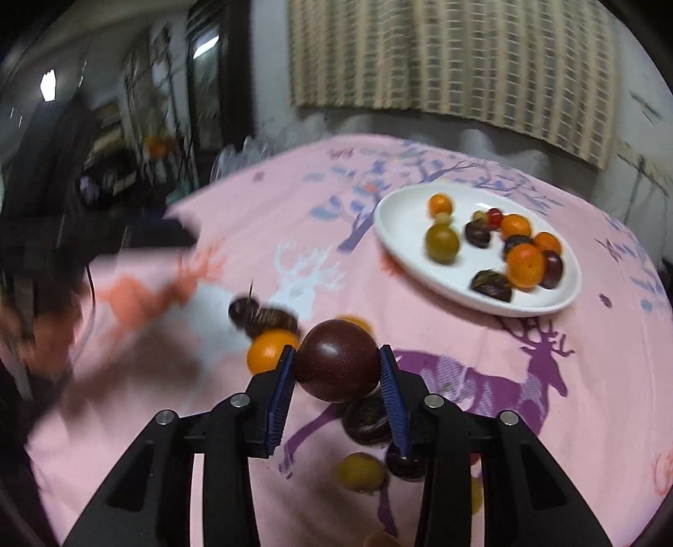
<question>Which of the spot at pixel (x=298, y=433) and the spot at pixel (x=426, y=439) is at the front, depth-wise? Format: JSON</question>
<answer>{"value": "spot at pixel (x=426, y=439)"}</answer>
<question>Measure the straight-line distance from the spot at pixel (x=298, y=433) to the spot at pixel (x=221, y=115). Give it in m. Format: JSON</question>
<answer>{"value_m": 1.672}</answer>
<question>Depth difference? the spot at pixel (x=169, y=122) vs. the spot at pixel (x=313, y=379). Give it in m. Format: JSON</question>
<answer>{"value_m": 1.388}</answer>
